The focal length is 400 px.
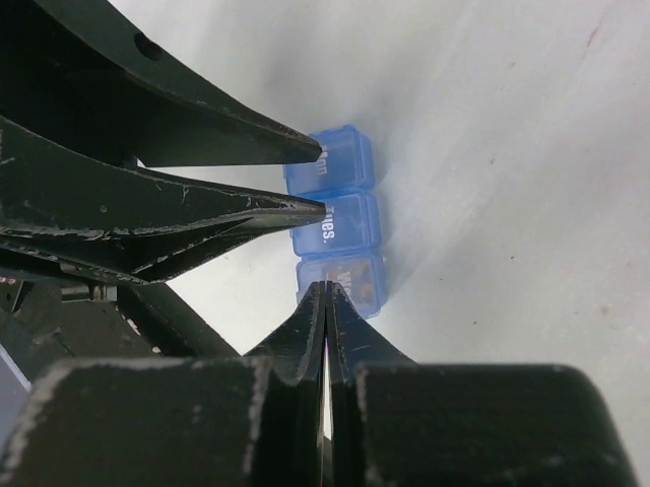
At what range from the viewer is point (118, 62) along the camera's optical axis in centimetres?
11.3

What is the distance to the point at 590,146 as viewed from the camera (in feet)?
0.519

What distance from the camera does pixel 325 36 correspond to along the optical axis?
0.672ft

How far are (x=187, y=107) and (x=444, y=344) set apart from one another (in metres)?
0.148

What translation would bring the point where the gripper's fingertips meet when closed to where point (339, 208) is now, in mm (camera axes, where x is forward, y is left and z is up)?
(32, -6, 34)

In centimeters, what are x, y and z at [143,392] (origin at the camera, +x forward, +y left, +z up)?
(3.2, 1.5, -1.2)

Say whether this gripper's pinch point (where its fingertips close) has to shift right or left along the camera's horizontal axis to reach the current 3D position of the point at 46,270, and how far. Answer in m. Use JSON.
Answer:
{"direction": "left", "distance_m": 0.090}

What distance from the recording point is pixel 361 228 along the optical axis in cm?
17.8

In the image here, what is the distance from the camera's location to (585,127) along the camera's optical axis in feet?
0.520

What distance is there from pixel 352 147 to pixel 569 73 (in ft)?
0.305

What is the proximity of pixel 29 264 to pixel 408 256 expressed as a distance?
0.148 metres

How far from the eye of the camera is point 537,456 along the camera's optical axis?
2.9cm

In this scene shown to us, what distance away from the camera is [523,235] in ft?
0.557

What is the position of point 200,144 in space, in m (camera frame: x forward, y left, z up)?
(0.158, 0.051, 0.040)

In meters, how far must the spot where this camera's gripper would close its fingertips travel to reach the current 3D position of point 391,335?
0.063

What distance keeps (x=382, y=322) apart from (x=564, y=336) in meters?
0.079

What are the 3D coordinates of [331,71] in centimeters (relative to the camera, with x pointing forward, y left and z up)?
(20.4, -0.1, 9.0)

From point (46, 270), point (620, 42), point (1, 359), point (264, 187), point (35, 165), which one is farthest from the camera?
point (1, 359)

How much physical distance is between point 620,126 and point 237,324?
0.690 feet

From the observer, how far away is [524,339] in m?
0.171

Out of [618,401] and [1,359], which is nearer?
[618,401]

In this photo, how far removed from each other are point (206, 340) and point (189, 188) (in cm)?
15.1

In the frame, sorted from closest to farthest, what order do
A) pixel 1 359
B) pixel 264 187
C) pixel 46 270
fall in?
pixel 46 270 < pixel 264 187 < pixel 1 359

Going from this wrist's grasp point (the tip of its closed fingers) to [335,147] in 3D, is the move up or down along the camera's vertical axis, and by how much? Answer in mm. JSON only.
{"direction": "up", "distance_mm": 62}

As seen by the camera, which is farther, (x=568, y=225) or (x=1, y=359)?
(x=1, y=359)

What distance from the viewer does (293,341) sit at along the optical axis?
0.089 metres
